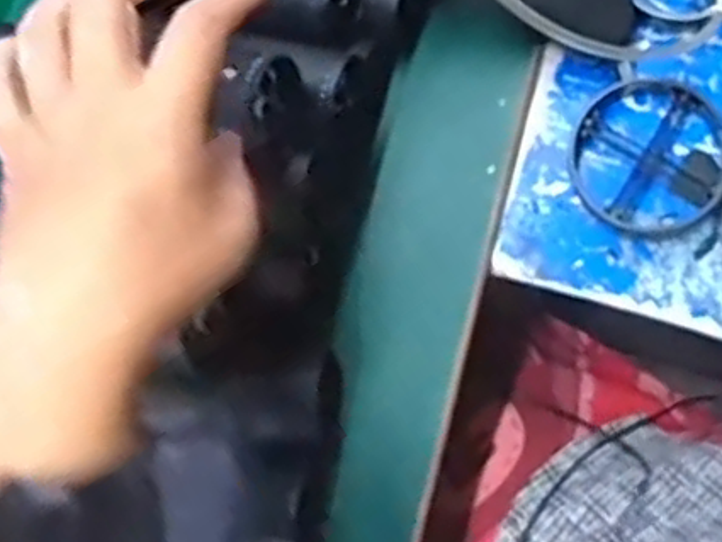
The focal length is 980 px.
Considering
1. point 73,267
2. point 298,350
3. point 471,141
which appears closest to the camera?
point 73,267

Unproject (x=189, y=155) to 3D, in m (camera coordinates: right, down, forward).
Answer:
(-0.061, -0.045, 0.387)

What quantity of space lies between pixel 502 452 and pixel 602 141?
0.229 metres

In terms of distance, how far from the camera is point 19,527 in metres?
0.365

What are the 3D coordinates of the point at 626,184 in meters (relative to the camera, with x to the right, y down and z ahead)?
(0.165, -0.053, 0.587)

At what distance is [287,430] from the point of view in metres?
0.543

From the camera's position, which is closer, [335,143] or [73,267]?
[73,267]

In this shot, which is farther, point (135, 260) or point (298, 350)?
point (298, 350)

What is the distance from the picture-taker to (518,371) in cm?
73.1

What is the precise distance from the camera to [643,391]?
2.381 ft

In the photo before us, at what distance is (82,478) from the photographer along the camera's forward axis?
14.48 inches

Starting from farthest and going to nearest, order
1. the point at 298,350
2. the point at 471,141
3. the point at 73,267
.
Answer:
1. the point at 471,141
2. the point at 298,350
3. the point at 73,267

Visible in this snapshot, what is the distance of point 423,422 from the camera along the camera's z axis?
0.628 metres

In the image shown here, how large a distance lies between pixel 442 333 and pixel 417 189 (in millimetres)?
93

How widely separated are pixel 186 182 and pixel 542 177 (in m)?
0.284

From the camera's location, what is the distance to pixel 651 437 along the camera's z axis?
680 millimetres

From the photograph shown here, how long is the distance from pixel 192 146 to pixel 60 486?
0.405 ft

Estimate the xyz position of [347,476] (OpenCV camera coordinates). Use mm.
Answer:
(-2, 117, 606)

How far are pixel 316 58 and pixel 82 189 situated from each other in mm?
192

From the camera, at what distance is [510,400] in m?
0.711

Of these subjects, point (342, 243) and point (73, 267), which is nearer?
point (73, 267)

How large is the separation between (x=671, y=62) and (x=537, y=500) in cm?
30.0

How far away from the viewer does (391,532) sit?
607mm
